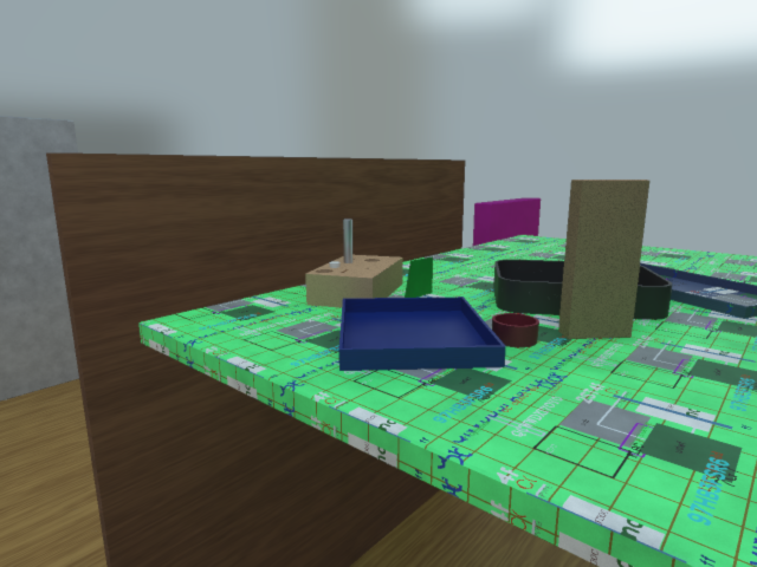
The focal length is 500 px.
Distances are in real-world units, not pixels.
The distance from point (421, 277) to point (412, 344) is 22.8cm.
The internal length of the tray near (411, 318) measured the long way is 18.8cm.
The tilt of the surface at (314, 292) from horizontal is 90 degrees.
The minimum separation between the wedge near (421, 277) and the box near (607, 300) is 23.0cm.
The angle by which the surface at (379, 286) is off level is 90 degrees.
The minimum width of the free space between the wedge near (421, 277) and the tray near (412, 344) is 7.4cm.
